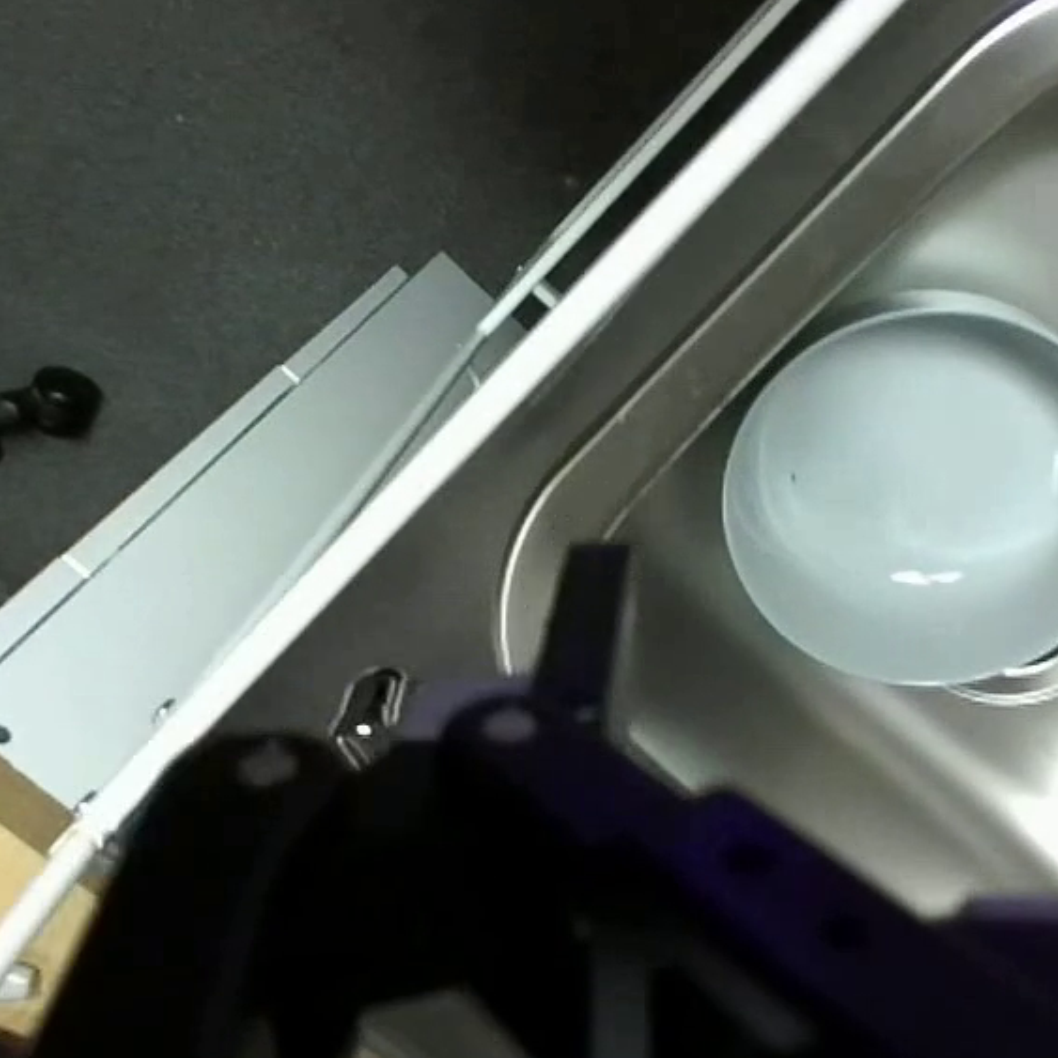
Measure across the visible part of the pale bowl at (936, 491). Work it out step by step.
Physical size ≈ 17.7 cm
Opposite edges: (824, 663), (1046, 330)
Size in pixels = √((1046 − 824)² + (663 − 330)²) = 400 px
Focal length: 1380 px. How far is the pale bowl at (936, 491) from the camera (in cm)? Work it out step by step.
Depth = focal length × physical size ÷ size in pixels = 1380 × 17.7 ÷ 400 = 61.1 cm
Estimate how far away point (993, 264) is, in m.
0.607
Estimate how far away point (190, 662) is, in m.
0.701
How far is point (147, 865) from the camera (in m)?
0.097
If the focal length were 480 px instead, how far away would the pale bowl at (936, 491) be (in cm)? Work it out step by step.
Depth = focal length × physical size ÷ size in pixels = 480 × 17.7 ÷ 400 = 21.2 cm
